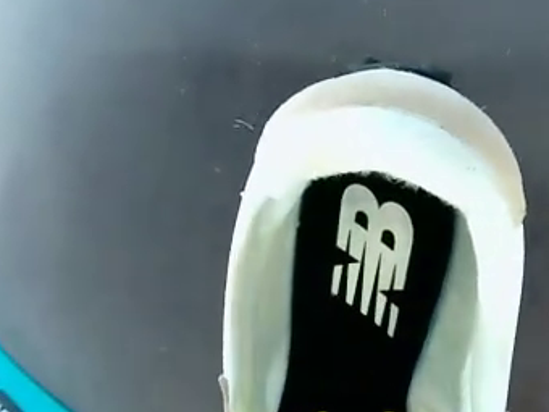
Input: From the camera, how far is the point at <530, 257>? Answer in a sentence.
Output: The camera is 0.137 m from the point at <530, 257>.
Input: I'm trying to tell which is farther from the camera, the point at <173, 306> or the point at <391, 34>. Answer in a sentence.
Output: The point at <173, 306> is the more distant one.
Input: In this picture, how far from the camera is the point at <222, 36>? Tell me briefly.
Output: Estimated at 0.183 m.
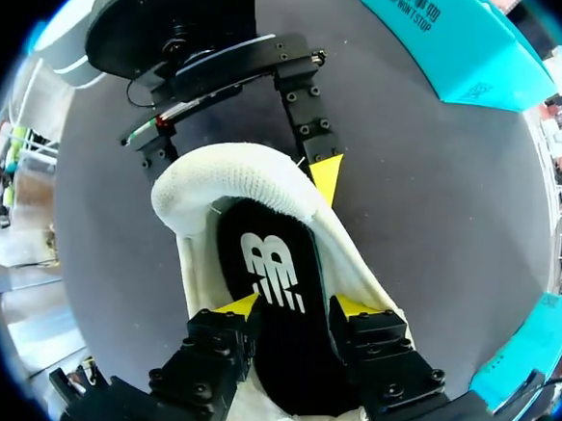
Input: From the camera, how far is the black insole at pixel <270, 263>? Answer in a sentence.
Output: The camera is 0.119 m from the black insole at pixel <270, 263>.
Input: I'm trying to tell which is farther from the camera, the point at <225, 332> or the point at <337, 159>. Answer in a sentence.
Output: The point at <337, 159> is the more distant one.
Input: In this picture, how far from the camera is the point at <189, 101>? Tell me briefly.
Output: Estimated at 0.091 m.
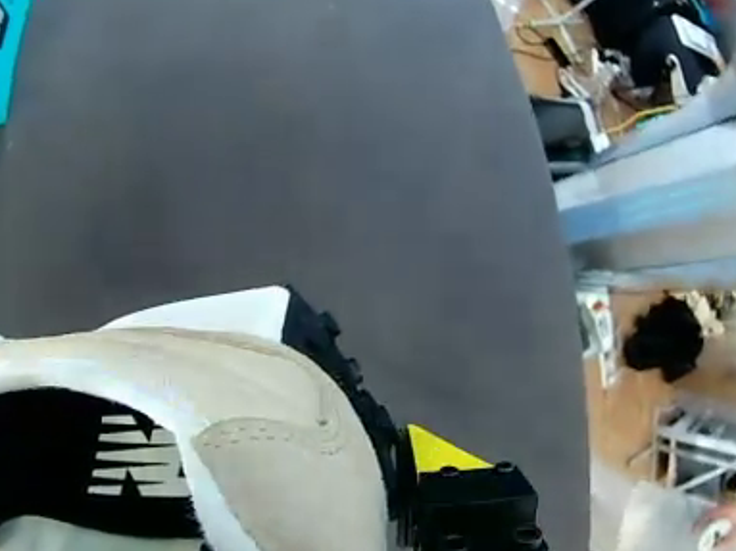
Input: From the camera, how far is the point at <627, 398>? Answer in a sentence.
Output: The camera is 1.479 m from the point at <627, 398>.
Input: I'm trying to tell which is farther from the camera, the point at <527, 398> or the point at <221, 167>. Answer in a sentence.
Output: The point at <527, 398> is the more distant one.
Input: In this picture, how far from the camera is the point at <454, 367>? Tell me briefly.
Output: Estimated at 0.424 m.
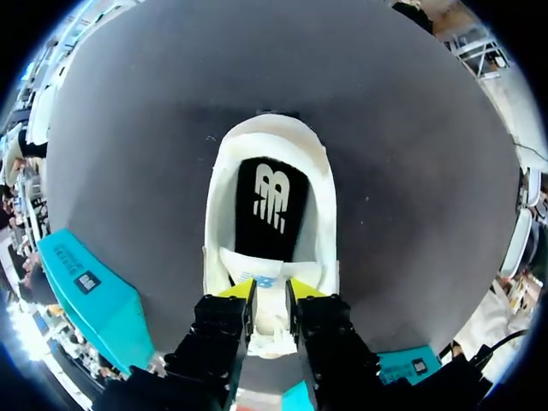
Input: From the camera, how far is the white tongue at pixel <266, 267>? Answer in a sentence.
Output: The camera is 0.107 m from the white tongue at pixel <266, 267>.
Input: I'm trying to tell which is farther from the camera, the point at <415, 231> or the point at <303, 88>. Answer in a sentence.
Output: The point at <415, 231> is the more distant one.
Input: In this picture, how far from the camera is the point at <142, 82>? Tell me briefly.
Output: Estimated at 0.166 m.
